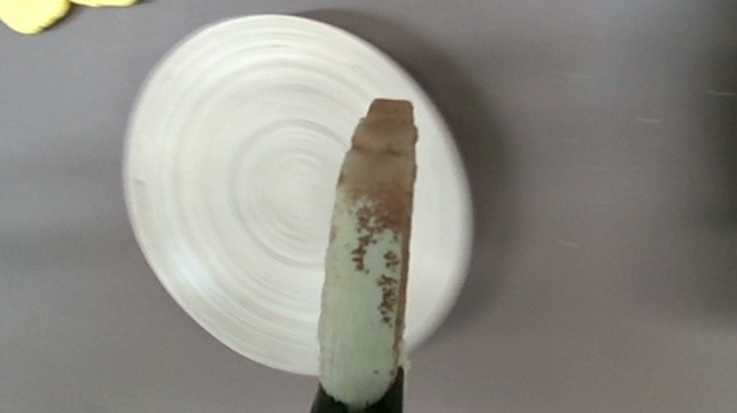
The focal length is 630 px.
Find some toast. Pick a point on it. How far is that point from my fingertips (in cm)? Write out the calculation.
Where the fingertips would meet: pixel (361, 399), depth ~ 16.4 cm
Toast: pixel (369, 267), depth ~ 13.0 cm
Forward = object depth - fingertip depth = 13.0 - 16.4 = -3.4 cm
Right of the fingertips ~ 0.4 cm
Down from the fingertips ~ -4.0 cm
Straight-line distance = sqrt(forward**2 + right**2 + down**2) = sqrt((-3.4)**2 + 0.4**2 + (-4.0)**2) = 5.3 cm
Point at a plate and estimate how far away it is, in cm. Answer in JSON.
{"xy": [277, 220], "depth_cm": 53.7}
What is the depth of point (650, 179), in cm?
44.1
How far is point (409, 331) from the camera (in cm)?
49.6
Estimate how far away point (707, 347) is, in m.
0.460
